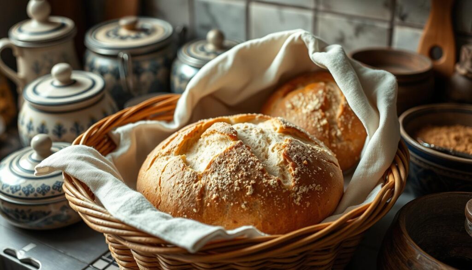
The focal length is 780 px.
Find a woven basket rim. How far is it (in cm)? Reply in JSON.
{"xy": [231, 245], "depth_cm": 75.9}
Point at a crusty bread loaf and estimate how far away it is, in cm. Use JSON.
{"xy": [243, 174], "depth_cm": 82.1}
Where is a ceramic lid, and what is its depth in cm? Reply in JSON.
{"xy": [129, 36], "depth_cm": 121.9}
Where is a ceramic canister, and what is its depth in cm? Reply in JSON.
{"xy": [63, 104], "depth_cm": 105.8}
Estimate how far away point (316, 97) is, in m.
0.963
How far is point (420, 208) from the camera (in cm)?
84.8
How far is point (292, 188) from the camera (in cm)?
82.0
